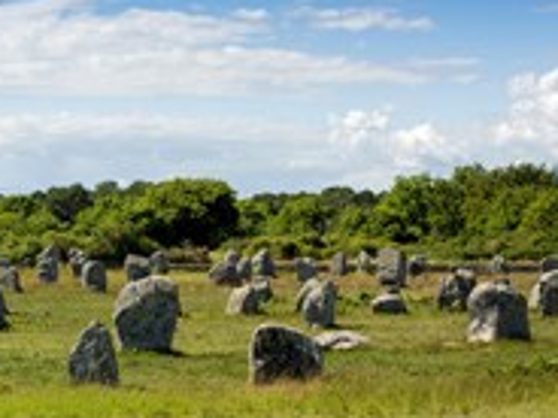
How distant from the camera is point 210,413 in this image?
23922 mm

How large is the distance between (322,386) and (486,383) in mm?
2550

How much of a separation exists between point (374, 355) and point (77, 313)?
660 inches

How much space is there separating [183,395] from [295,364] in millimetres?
2951

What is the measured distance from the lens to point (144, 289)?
35670 millimetres

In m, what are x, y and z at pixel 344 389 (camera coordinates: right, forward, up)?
(0.94, 26.77, -2.58)

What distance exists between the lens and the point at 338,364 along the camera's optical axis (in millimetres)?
32563

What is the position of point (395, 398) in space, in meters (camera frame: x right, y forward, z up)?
(1.58, 25.19, -2.56)

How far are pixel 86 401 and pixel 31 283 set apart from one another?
134 ft

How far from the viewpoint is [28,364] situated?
32407 mm

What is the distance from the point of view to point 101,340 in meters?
30.1

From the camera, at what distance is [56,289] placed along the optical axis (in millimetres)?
61644

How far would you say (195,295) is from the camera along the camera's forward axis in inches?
2243

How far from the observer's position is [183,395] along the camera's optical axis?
26853mm

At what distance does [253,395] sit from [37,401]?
9.83 ft

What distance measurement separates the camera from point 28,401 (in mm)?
25326

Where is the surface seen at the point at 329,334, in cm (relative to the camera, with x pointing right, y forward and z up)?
(104, 3841, -258)
